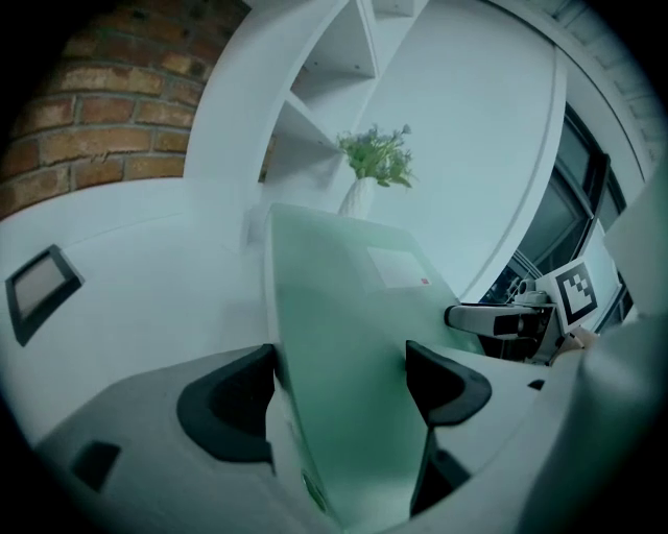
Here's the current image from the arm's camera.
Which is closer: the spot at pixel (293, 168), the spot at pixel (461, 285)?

The spot at pixel (293, 168).

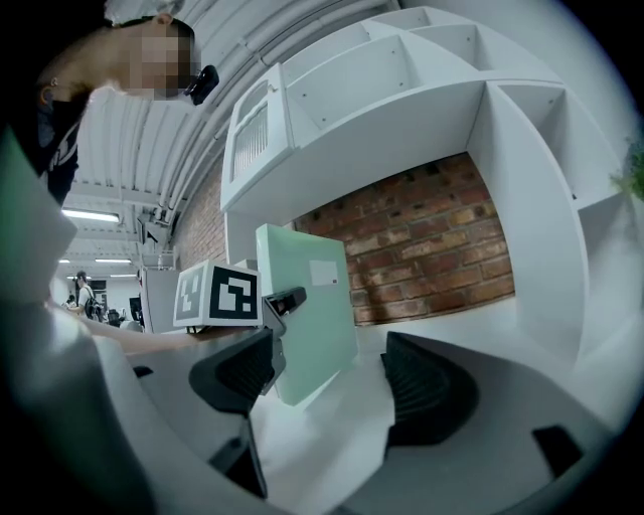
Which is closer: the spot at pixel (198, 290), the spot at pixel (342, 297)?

The spot at pixel (198, 290).

